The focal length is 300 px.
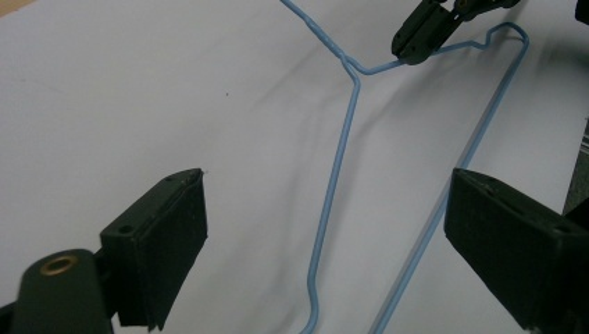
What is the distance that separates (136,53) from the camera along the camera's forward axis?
270 millimetres

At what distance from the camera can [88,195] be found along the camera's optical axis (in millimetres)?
198

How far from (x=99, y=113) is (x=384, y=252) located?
0.233 m

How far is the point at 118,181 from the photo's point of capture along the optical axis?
0.204m

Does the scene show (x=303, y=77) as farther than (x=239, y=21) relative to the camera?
No

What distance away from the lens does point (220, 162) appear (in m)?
0.214

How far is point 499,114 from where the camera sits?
0.804 ft

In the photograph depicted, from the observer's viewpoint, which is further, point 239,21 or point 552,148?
point 239,21

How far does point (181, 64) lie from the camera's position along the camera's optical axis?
0.870 ft

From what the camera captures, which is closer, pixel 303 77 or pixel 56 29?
pixel 303 77

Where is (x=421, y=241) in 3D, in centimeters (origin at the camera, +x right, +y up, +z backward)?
(8.1, -4.7, -18.8)

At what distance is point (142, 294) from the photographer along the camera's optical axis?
0.214 feet

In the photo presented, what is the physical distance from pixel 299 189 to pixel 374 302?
0.268ft

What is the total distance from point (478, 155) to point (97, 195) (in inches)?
10.66

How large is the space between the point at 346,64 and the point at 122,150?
0.194 metres

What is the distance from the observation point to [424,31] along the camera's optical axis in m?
0.198

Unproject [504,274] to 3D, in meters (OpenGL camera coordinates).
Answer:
(0.052, -0.027, -0.073)
